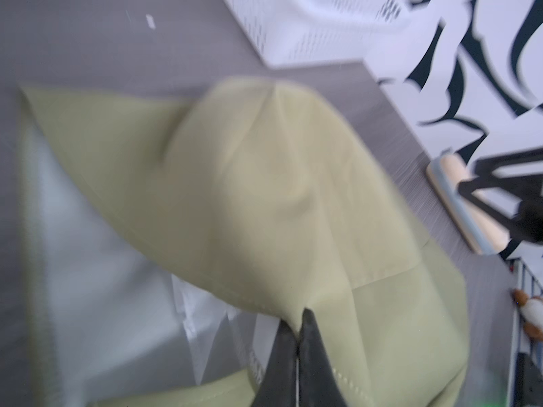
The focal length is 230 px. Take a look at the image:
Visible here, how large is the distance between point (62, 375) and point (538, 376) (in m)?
0.550

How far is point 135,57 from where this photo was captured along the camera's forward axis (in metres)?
0.232

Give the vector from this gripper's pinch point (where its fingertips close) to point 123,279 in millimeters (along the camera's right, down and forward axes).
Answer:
(-107, 0, 70)

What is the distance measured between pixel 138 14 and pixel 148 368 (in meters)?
0.307

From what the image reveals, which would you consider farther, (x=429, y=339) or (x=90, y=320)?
(x=429, y=339)

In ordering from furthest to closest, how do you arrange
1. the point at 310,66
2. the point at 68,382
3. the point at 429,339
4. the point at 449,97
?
the point at 449,97 → the point at 310,66 → the point at 429,339 → the point at 68,382

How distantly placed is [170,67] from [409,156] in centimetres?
39.6

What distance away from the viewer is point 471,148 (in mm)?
431

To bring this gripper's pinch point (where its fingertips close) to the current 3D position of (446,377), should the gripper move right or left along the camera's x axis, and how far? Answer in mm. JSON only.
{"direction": "right", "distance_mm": 137}

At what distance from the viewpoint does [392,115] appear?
42.7cm

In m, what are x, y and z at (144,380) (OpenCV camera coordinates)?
(-0.077, 0.101, 0.153)

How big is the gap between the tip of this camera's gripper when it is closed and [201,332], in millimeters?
104

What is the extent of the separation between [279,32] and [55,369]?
0.323 m

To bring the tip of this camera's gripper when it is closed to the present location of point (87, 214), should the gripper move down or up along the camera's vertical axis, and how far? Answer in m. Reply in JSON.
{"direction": "up", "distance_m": 0.041}

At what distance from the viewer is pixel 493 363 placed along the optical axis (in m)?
0.294

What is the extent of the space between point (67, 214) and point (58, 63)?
4.83 inches

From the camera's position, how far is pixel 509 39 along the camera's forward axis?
33.6 cm

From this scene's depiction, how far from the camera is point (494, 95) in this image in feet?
1.231

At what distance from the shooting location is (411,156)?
0.403 m

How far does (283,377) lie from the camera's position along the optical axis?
0.206 ft

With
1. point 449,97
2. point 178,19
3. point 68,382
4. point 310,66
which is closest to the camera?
point 68,382

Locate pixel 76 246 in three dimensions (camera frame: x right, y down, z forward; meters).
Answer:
(-0.124, 0.026, 0.162)

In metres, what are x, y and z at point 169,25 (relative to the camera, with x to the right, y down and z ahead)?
(-0.114, -0.189, 0.265)

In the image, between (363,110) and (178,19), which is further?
(363,110)

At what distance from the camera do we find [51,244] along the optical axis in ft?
0.518

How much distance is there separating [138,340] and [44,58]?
215 millimetres

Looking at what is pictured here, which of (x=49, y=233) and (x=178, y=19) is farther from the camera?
(x=178, y=19)
